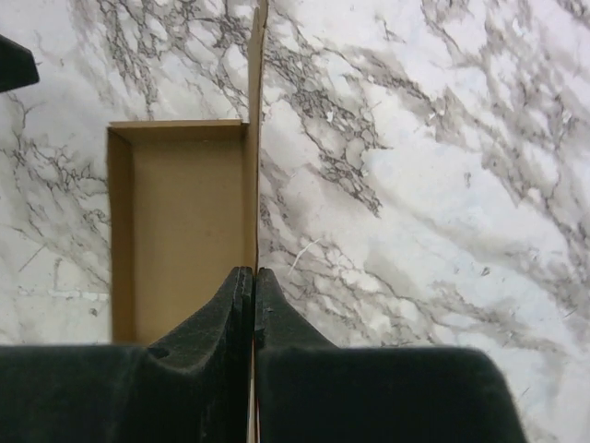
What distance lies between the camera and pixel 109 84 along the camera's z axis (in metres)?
0.315

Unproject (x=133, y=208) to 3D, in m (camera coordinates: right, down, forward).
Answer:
(-0.131, -0.011, 0.316)

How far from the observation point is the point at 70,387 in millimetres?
30

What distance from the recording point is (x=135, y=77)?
0.317 m

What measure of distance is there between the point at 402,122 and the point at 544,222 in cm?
15.0

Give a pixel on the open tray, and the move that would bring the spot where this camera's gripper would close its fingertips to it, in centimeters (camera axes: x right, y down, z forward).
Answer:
(182, 221), offset (-7.7, -1.9, 17.0)

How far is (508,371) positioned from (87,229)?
0.371 m

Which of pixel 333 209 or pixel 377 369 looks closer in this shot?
pixel 377 369

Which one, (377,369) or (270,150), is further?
(270,150)

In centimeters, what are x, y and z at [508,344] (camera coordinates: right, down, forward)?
(18.1, 10.5, 34.9)

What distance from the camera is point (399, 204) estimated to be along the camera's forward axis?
1.114 feet

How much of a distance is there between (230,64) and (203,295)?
190 mm

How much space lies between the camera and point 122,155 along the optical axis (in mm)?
312

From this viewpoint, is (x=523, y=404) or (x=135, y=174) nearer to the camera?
(x=135, y=174)

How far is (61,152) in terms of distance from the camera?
1.019 ft

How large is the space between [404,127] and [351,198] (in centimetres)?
7.4

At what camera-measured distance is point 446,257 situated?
34.3 cm

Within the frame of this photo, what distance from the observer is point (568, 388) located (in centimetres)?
35.4
